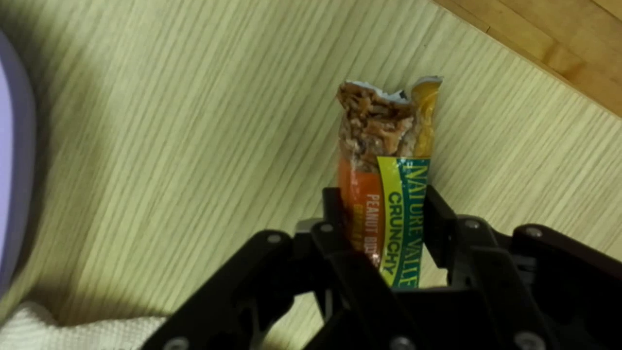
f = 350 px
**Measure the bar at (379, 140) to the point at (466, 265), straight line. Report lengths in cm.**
6.0

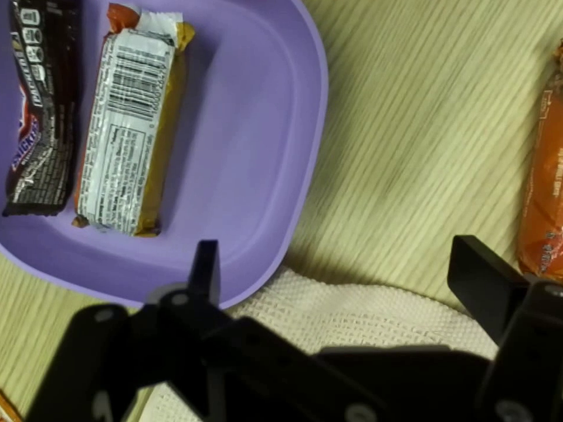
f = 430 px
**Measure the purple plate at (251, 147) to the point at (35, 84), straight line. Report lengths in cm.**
11.5

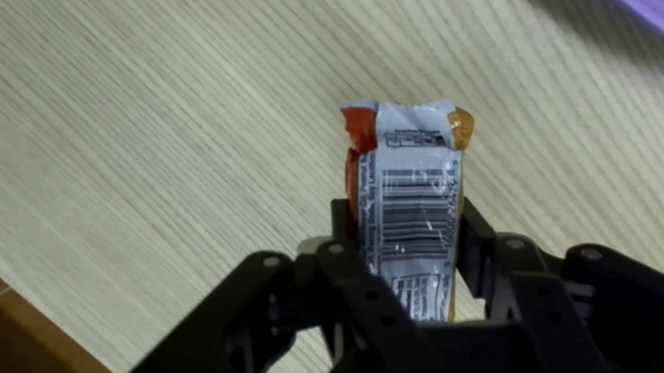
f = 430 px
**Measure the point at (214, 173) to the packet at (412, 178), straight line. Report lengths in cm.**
12.1

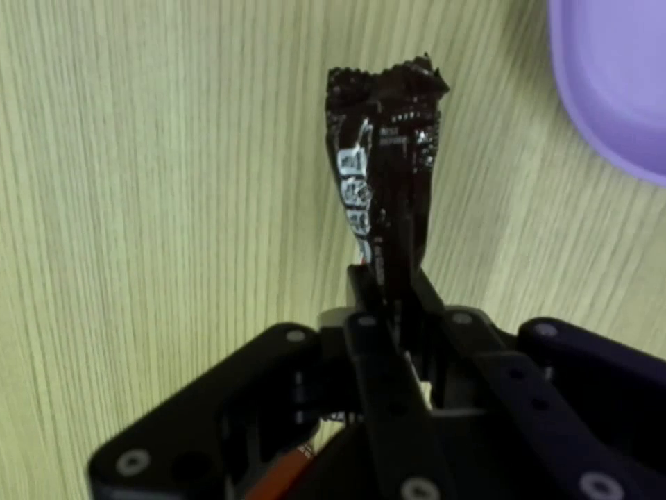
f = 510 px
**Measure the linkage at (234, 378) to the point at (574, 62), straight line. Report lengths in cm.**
17.1

